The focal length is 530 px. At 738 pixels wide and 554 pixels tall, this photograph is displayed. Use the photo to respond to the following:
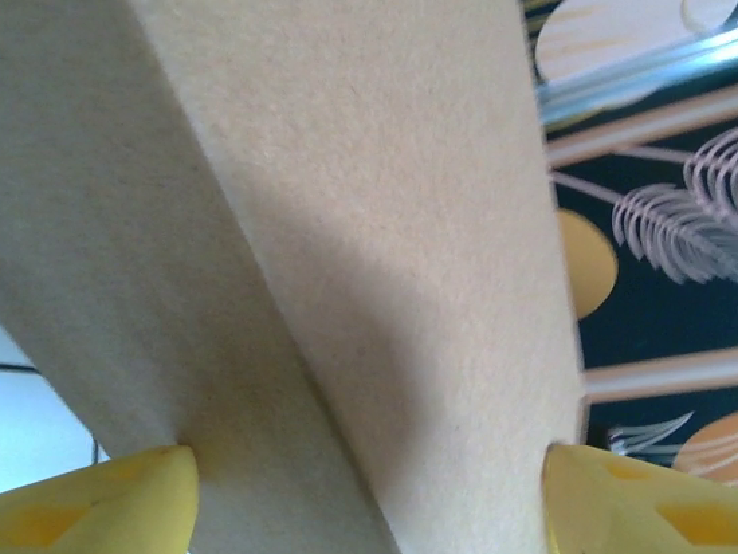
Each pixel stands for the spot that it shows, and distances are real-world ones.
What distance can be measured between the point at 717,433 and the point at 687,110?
441 mm

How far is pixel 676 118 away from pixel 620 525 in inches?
32.88

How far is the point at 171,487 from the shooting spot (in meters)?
0.082

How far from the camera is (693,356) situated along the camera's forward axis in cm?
67.3

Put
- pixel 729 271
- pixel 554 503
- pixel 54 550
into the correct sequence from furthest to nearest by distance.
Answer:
pixel 729 271 → pixel 554 503 → pixel 54 550

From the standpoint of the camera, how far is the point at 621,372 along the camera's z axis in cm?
70.3

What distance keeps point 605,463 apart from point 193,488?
0.226 feet

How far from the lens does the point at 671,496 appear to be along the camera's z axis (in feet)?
0.237

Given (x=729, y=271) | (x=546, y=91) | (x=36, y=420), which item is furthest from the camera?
(x=546, y=91)

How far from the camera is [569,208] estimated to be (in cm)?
78.6

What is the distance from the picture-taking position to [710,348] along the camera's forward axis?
2.191 ft

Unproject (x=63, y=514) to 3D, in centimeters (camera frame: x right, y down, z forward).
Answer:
(-4.1, 3.2, 7.1)

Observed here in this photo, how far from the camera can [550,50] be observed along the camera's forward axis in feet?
2.405

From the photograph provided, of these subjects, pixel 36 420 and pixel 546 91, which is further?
pixel 546 91

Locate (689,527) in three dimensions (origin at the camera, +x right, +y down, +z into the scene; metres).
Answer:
(0.044, 0.035, 0.073)

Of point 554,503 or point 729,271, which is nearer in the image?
point 554,503

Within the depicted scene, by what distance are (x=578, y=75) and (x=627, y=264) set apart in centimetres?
29.2

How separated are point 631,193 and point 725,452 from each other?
355mm

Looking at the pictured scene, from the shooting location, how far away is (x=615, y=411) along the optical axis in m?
0.694

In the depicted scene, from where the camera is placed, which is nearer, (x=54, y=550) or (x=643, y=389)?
(x=54, y=550)

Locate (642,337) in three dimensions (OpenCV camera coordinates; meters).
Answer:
(0.362, 0.080, 0.704)

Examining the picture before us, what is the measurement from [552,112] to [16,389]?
2.580 ft

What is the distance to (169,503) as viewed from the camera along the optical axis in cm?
8.2
